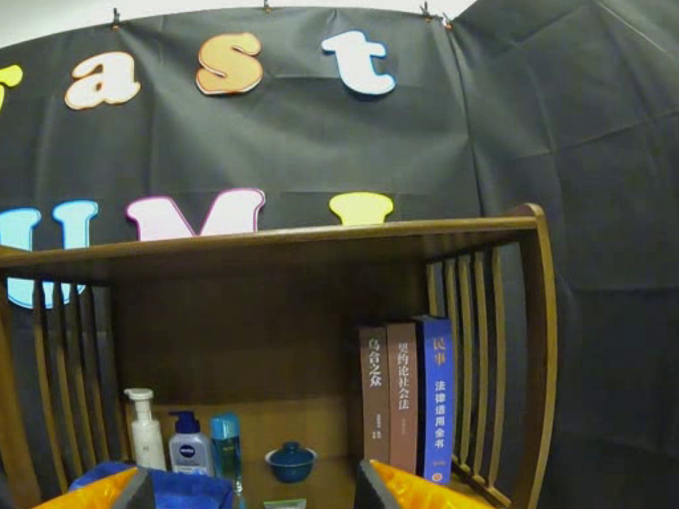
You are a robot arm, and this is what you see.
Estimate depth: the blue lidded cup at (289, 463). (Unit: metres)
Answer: 0.550 metres
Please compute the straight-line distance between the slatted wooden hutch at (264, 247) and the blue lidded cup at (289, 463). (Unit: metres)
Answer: 0.379 metres
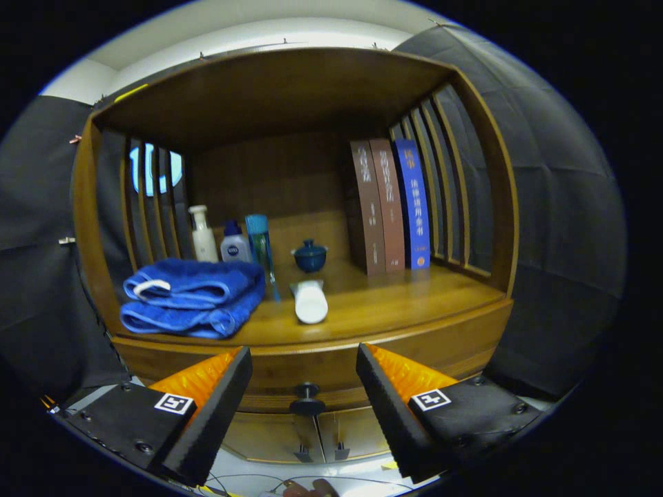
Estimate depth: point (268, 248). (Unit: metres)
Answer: 0.408 metres
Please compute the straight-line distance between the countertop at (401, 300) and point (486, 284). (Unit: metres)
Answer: 0.139 metres
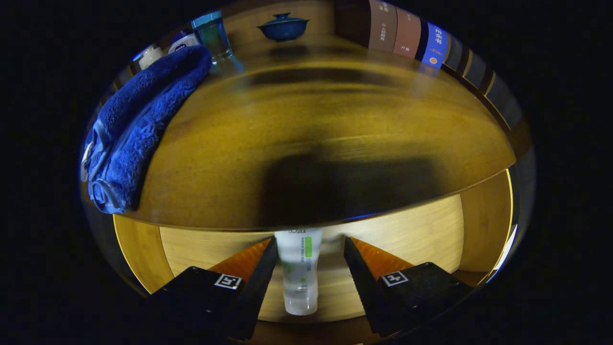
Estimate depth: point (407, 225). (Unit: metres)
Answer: 0.125 metres
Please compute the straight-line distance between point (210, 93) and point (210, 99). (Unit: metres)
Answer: 0.010 metres
